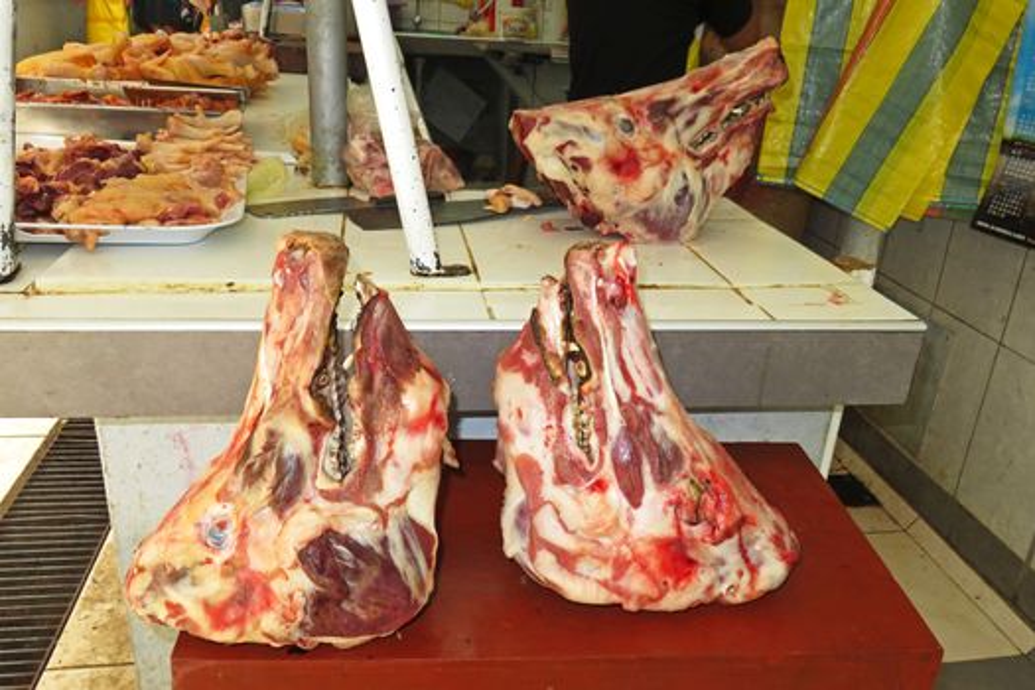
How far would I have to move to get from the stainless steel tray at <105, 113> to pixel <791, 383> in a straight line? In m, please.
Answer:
1.58
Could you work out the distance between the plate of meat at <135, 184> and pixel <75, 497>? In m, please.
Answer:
1.48
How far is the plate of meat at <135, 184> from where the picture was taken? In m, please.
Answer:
1.89
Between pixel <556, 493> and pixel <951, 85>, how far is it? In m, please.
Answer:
1.86
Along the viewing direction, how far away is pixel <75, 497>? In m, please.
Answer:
3.15
